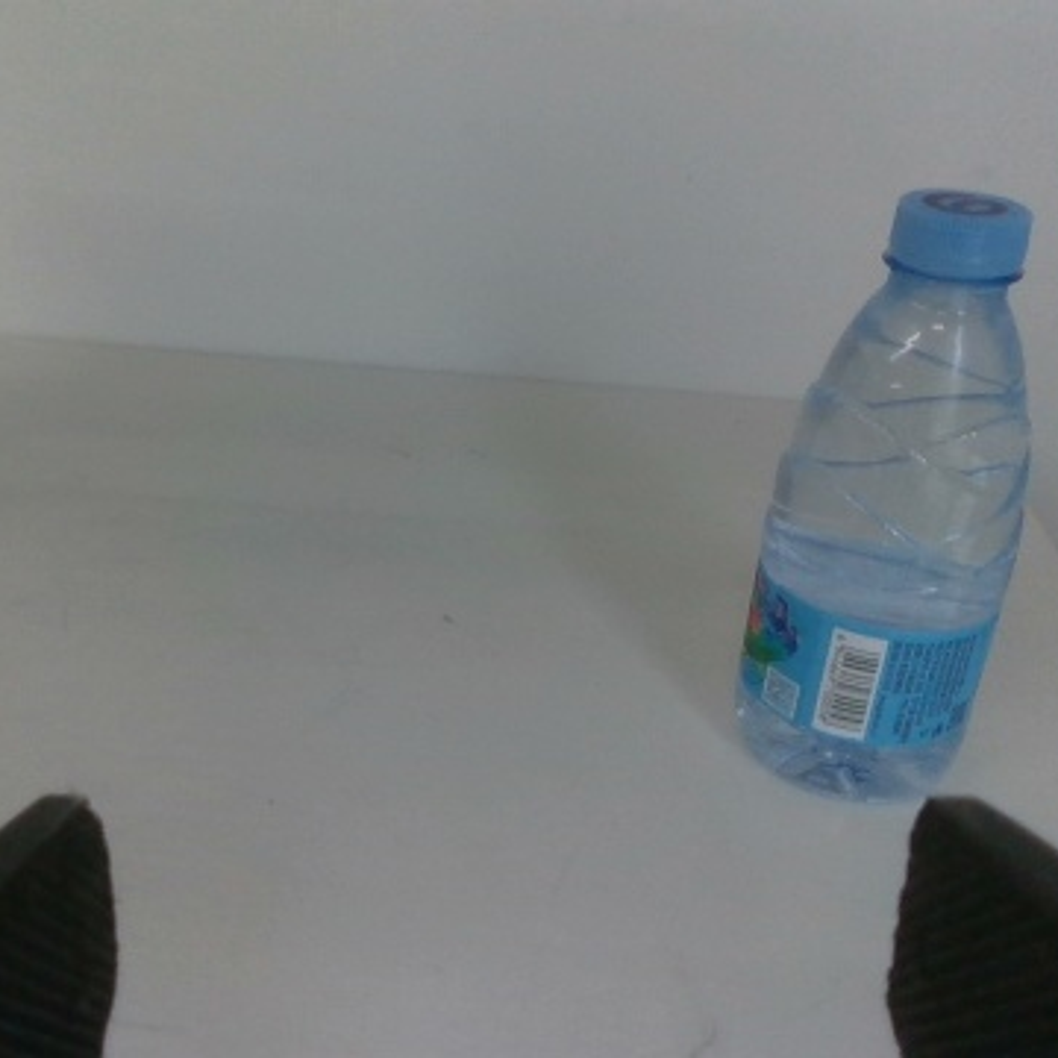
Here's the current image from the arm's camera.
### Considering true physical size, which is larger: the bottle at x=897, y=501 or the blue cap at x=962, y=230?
the bottle

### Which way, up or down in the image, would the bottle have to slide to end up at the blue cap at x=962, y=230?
up

